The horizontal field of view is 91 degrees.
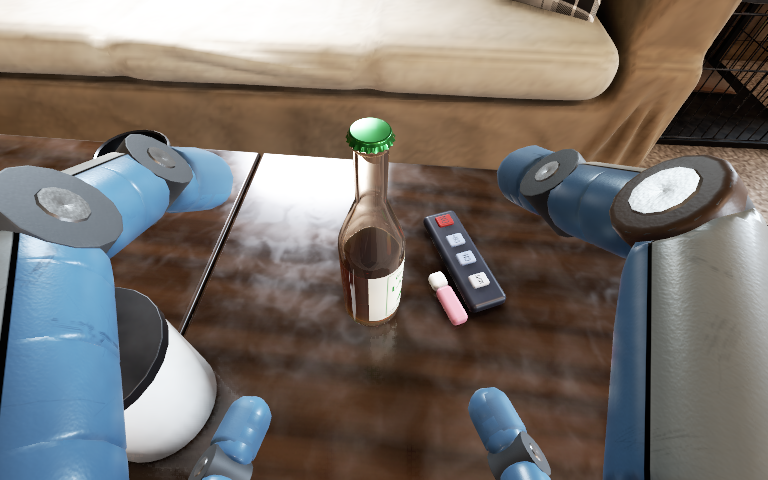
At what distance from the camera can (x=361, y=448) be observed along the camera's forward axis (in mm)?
335

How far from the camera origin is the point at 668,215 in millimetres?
71

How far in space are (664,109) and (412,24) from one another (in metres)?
0.64

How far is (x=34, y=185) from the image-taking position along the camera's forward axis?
0.07m

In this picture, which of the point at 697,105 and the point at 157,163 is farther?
the point at 697,105

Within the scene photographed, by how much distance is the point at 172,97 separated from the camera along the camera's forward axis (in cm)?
97.2

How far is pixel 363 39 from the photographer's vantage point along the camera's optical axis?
84.9cm

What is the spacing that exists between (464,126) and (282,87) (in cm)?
48.0

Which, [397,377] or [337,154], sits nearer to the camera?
[397,377]

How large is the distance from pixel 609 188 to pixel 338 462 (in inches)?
12.91

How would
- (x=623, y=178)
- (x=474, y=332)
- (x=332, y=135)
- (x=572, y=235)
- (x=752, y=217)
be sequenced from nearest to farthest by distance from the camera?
(x=752, y=217) < (x=623, y=178) < (x=572, y=235) < (x=474, y=332) < (x=332, y=135)

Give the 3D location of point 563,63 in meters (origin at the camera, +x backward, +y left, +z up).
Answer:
(-0.826, -0.391, 0.384)

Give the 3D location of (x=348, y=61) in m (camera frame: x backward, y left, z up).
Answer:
(-0.850, 0.080, 0.400)

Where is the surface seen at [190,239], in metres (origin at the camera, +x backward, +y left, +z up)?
(-0.473, 0.241, 0.001)

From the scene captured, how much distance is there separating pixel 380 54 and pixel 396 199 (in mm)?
470

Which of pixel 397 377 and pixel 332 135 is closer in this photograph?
pixel 397 377

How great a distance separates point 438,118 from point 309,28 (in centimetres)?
37.4

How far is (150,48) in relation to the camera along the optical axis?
2.782 ft

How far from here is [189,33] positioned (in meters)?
0.85

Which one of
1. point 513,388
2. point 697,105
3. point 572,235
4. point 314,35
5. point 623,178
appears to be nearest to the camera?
point 623,178

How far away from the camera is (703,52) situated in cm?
86.5

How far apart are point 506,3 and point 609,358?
0.90 m

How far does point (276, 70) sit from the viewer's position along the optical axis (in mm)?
858
